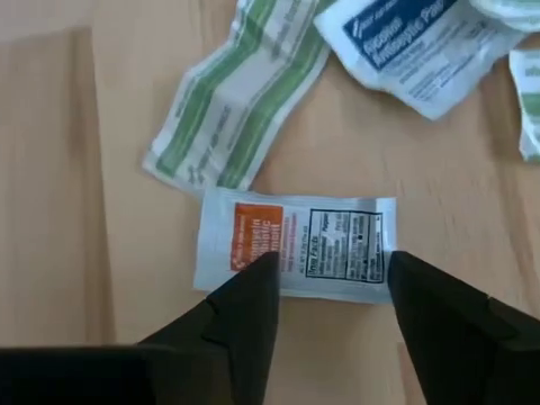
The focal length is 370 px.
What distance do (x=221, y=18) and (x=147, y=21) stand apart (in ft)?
0.08

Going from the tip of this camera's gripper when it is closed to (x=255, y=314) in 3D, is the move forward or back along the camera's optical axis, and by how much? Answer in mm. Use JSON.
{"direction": "back", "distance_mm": 32}

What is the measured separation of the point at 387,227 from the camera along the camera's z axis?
10.6 cm

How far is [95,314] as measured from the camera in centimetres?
12.1

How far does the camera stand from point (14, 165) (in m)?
0.13

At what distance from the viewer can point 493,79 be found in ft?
0.34

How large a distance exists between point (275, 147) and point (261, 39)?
0.04 metres

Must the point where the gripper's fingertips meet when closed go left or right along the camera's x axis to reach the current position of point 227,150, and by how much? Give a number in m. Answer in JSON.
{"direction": "left", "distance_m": 0.034}

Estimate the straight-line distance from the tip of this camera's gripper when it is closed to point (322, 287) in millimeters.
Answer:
9

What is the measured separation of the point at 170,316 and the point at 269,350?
4.1 cm

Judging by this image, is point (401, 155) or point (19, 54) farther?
point (19, 54)

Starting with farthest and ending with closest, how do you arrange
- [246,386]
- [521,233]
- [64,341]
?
[64,341] > [521,233] > [246,386]

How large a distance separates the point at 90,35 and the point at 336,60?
8.5 cm

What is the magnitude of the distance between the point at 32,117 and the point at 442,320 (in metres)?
0.14

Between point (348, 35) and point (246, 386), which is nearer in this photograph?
point (246, 386)

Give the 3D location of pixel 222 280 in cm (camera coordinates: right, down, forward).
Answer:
(-1.4, 2.4, 11.4)

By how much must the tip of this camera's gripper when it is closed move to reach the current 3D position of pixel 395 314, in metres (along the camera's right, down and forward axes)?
(0.016, 0.015, -0.003)

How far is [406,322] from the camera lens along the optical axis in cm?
9.0

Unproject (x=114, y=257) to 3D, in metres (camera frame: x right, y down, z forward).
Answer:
(-0.049, 0.017, 0.122)

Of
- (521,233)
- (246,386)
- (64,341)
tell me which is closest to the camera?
(246,386)

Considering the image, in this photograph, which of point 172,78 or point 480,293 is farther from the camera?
point 172,78

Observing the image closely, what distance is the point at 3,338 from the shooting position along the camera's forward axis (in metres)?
0.13

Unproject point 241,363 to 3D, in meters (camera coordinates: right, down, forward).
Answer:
(-0.005, 0.029, 0.066)

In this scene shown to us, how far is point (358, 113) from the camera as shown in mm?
111

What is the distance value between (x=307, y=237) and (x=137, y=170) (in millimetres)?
59

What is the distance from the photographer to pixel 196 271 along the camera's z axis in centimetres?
11.6

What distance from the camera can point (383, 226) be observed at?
0.350ft
